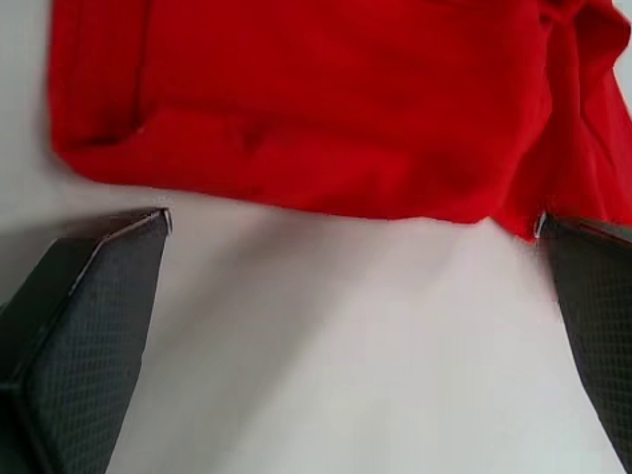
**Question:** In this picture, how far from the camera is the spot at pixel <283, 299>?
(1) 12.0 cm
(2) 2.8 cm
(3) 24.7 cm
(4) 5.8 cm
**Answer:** (1) 12.0 cm

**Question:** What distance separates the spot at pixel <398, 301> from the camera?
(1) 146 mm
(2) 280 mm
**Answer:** (1) 146 mm

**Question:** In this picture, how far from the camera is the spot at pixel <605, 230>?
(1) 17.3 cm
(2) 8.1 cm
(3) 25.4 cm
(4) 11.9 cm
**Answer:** (2) 8.1 cm

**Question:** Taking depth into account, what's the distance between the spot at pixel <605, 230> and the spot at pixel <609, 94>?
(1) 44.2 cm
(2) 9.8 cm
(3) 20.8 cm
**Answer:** (3) 20.8 cm

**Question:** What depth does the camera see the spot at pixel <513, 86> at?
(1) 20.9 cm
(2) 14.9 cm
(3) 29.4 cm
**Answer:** (2) 14.9 cm

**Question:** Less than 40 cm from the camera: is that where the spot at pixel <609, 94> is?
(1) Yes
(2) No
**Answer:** (1) Yes

